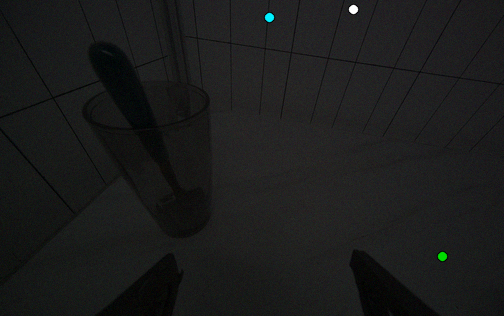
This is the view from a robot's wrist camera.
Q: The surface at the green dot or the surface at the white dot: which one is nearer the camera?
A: The surface at the green dot is closest.
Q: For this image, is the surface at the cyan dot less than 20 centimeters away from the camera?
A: no
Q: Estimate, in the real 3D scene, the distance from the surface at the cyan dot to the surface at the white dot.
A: Estimated: 14.0 centimeters.
